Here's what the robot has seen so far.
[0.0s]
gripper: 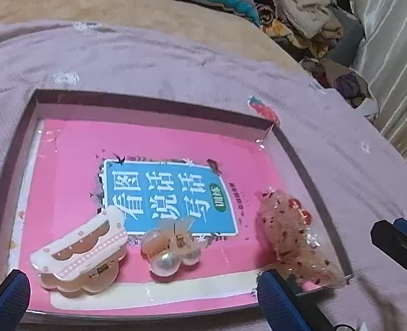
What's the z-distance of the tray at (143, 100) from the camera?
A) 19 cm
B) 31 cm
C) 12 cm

B

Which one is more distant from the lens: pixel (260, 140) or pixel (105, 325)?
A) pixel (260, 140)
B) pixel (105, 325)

A

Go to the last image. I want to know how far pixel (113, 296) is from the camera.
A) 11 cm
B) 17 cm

B

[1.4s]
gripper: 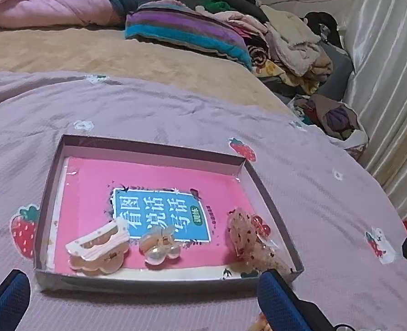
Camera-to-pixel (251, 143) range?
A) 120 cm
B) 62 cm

B

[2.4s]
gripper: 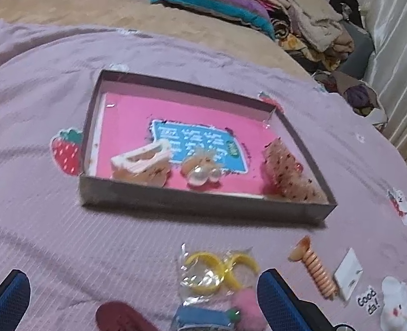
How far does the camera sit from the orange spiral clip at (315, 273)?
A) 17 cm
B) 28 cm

B

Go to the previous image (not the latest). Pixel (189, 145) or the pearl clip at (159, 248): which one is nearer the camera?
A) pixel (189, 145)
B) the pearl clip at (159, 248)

B

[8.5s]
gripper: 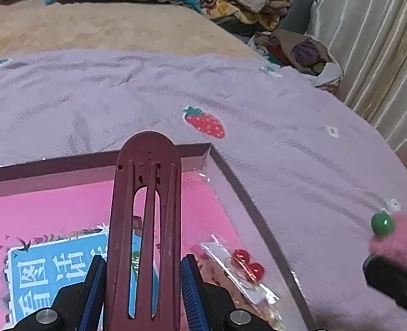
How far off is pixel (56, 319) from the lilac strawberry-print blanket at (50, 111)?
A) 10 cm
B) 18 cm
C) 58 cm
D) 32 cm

D

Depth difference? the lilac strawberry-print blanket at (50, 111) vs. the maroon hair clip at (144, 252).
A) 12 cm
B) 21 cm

B

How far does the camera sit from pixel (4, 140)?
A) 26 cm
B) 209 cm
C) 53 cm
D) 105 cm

A

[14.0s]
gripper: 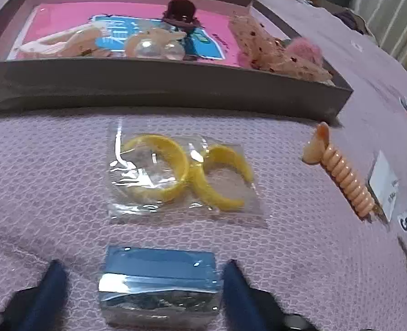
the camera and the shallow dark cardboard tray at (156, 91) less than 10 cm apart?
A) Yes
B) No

B

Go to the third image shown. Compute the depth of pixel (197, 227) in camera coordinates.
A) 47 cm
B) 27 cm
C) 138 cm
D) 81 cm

B

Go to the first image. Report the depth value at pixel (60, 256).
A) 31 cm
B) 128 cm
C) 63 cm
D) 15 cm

D

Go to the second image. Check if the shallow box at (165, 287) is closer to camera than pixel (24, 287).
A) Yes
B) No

B

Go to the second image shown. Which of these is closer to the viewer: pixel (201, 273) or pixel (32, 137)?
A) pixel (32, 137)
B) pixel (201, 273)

B

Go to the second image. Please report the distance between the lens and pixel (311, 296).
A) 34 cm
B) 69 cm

A

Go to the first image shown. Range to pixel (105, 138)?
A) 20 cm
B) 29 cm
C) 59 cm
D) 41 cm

B

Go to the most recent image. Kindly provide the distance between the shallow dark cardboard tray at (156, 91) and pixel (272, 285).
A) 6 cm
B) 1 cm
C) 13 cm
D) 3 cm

C

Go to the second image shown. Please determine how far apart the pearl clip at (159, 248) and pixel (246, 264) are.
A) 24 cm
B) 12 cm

B

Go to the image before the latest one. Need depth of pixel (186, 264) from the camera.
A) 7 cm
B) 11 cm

B

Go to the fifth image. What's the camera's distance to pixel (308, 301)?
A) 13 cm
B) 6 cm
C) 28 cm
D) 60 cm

A

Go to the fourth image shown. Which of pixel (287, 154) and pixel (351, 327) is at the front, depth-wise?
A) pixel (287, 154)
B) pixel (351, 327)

B

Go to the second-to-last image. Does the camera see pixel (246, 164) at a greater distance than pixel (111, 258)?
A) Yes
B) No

A

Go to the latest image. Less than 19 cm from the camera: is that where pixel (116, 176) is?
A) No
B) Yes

B

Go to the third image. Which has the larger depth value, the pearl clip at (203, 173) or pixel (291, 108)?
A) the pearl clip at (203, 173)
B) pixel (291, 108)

B

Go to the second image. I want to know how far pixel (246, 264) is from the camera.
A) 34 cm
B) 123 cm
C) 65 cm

A

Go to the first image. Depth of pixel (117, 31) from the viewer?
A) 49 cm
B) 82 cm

A

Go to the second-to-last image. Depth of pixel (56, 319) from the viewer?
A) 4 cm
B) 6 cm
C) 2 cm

B

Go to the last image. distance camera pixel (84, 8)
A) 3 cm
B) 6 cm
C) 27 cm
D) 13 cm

C

